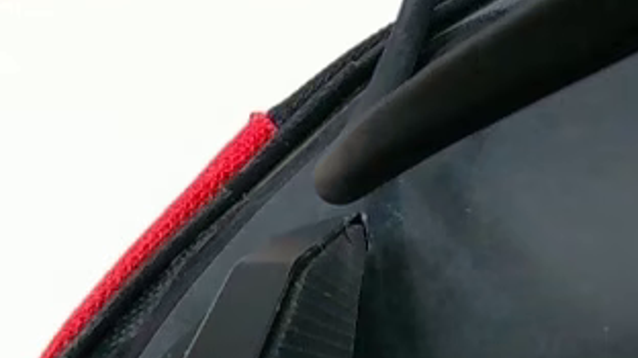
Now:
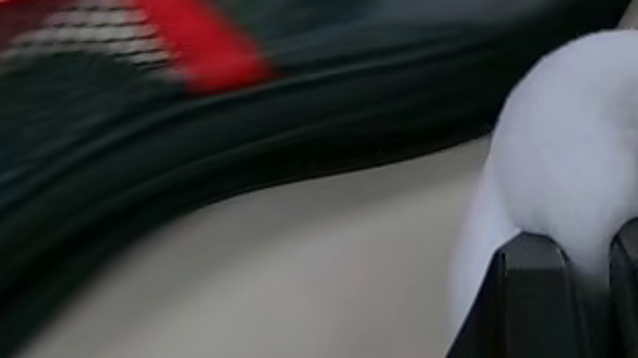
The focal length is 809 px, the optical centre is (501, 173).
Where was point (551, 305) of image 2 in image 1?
on the gripper
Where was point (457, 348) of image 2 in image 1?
on the gripper
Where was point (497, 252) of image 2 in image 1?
on the gripper
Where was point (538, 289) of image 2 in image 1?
on the gripper
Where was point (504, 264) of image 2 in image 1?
on the gripper
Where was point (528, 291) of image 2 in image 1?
on the gripper
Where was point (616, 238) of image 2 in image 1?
on the gripper
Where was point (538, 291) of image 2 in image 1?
on the gripper
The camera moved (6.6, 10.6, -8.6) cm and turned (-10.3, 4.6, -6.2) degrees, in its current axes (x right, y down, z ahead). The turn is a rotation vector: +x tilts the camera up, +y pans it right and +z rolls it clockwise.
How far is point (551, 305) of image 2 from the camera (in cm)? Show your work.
In image 1: it moves with the camera, so can't triangulate
Estimated depth ≈ 7.3 cm
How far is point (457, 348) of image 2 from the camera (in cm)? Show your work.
In image 1: it moves with the camera, so can't triangulate
Estimated depth ≈ 7.2 cm
